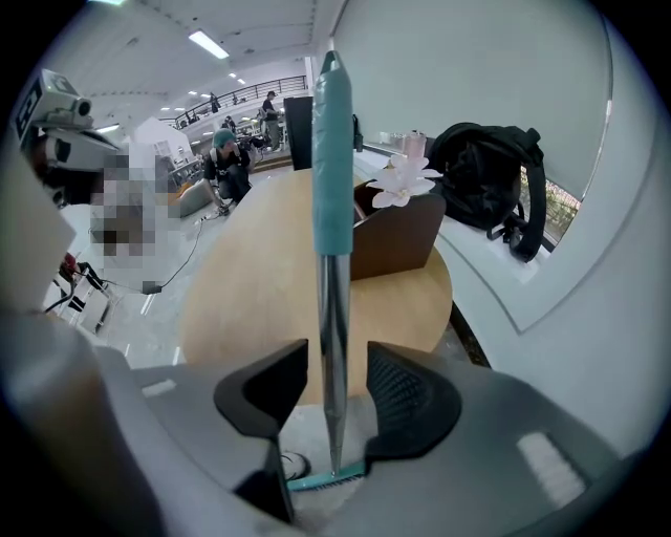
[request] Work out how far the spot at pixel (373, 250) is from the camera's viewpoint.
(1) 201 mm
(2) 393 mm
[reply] 1
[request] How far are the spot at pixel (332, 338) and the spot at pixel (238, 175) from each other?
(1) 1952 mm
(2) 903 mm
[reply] 1
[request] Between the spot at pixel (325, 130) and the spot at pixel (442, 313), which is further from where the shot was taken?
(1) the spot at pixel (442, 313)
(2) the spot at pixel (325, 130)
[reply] 1
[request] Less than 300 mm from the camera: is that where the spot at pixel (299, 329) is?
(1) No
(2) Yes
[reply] 2
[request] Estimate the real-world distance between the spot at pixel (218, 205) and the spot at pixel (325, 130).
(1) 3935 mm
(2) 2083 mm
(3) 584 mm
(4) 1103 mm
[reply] 2
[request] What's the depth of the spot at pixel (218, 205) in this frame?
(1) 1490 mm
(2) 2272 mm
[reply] 1
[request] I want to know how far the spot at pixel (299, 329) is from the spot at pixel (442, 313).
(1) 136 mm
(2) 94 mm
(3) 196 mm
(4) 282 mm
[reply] 3
